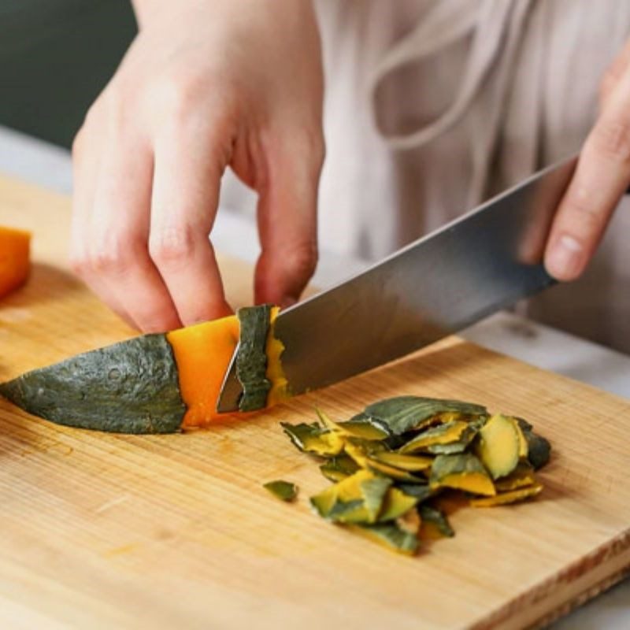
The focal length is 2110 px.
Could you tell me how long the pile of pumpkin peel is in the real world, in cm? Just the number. 10.3
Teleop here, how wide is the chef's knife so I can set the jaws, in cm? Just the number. 3.9
